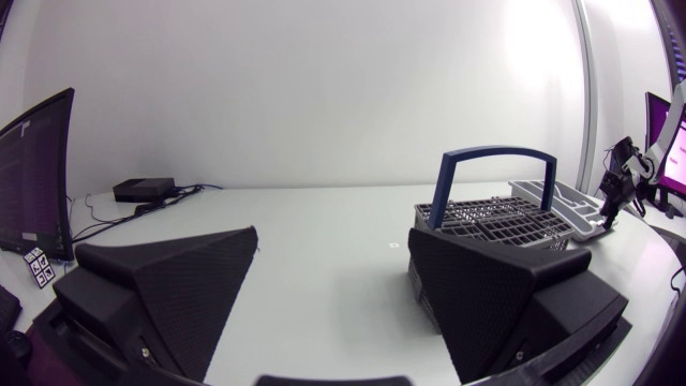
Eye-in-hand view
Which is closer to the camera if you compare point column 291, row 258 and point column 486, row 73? point column 291, row 258
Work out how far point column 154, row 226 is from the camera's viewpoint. 49.0 cm
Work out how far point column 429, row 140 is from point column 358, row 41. 41.1 cm
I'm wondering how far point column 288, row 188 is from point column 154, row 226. 44.7 cm
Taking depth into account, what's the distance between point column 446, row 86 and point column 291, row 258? 73.2 cm
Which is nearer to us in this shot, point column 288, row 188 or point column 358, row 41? point column 358, row 41
